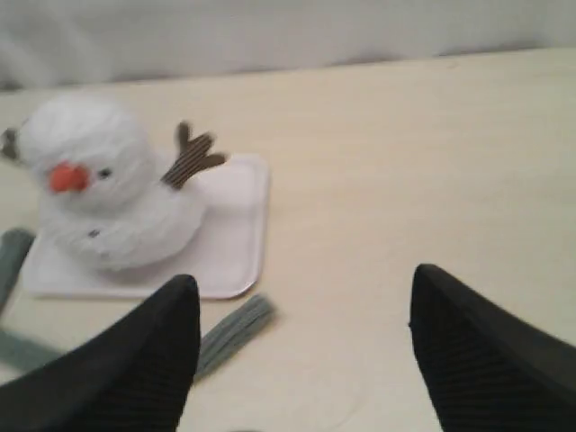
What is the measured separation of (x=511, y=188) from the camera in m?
0.481

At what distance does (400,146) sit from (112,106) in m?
0.329

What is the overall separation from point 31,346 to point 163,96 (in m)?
0.366

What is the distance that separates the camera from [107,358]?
0.248 feet

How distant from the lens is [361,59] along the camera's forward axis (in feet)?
2.151

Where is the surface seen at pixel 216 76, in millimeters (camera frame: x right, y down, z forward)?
(-106, -182, 667)

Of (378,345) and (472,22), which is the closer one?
(378,345)

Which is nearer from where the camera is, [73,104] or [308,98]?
[73,104]

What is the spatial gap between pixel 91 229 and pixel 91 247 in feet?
0.060

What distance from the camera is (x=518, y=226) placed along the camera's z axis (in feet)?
1.485

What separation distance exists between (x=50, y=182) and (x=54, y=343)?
0.594 feet

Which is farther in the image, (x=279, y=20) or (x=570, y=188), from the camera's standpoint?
(x=279, y=20)

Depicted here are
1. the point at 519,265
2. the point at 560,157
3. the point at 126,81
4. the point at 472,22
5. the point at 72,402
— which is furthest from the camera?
the point at 126,81

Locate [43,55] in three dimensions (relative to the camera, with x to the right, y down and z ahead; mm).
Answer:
(-371, -217, 682)

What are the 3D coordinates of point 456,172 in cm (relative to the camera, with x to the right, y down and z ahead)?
(19.2, -2.8, 50.3)

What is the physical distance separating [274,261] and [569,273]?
0.920 ft

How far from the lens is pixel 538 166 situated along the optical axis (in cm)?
49.4

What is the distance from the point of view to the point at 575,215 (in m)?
0.452

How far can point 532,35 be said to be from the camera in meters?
0.608

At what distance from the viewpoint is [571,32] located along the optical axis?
0.601 metres

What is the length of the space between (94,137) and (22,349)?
0.242m

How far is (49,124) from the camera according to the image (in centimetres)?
35.1

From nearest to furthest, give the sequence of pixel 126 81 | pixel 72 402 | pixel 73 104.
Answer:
1. pixel 72 402
2. pixel 73 104
3. pixel 126 81
